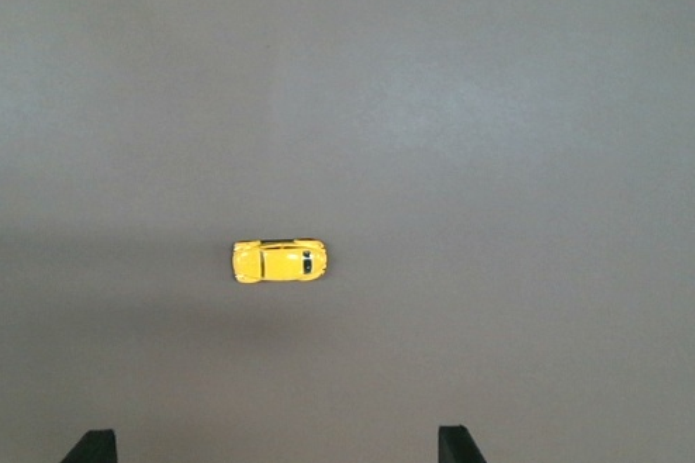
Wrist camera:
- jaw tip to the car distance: 44 centimetres
